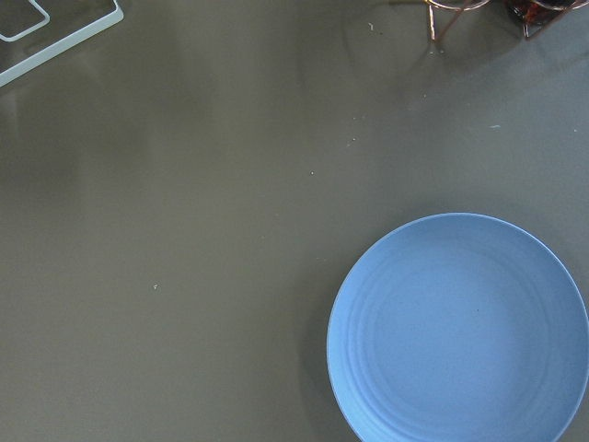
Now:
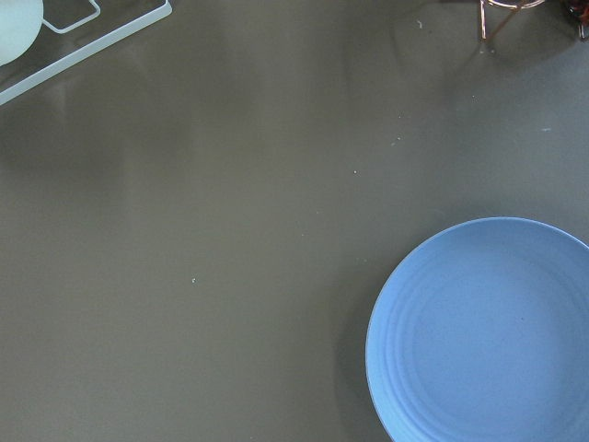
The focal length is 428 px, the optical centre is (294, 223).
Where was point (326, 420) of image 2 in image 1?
[292, 418]
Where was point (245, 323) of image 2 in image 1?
[208, 327]
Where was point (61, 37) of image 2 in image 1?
[10, 45]
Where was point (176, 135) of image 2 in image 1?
[132, 142]
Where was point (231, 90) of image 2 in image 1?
[186, 95]
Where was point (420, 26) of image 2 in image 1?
[371, 28]
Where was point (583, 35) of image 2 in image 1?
[527, 34]
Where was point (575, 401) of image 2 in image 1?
[530, 386]
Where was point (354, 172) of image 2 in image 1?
[312, 173]
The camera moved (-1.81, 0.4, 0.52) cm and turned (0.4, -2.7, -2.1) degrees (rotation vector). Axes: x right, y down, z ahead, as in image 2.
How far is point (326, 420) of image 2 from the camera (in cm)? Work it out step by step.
In image 1: (292, 418)
Lens distortion: small
Without the rotation = (292, 418) rotated by (-0.4, 2.7, 2.1) degrees = (305, 422)
Shift in x = 305 − 326 = -21 px
Pixels from centre = 305 − 294 = 11 px
Depth = (focal length × move right − pixels from centre × move ahead) / shift = (428 × (-1.81) − 11 × 0.52) / (-21) = (-774.68 − 5.72) / (-21) = -780.4 / (-21) = 37.2 cm
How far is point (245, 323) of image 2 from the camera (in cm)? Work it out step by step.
In image 1: (208, 327)
Lens distortion: small
Without the rotation = (208, 327) rotated by (-0.4, 2.7, 2.1) degrees = (225, 326)
Shift in x = 225 − 245 = -20 px
Pixels from centre = 225 − 294 = -69 px
Depth = (focal length × move right − pixels from centre × move ahead) / shift = (428 × (-1.81) − (-69) × 0.52) / (-20) = (-774.68 − (-35.88)) / (-20) = -738.8 / (-20) = 36.9 cm
